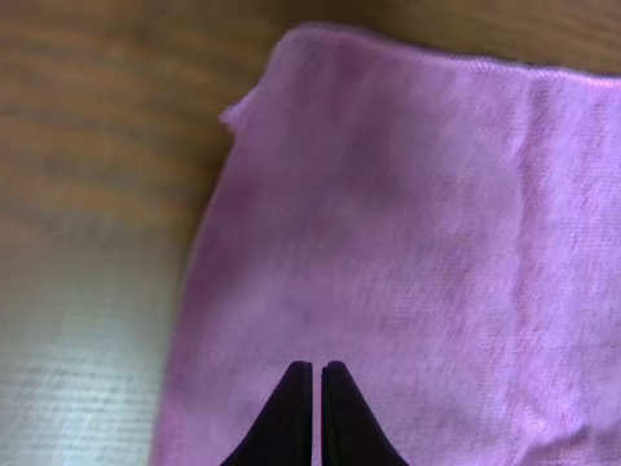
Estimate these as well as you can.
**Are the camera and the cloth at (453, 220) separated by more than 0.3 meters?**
no

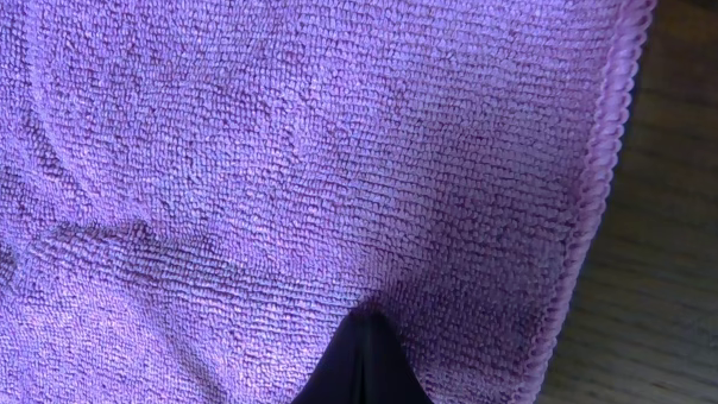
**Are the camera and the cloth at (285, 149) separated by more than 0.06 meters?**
yes

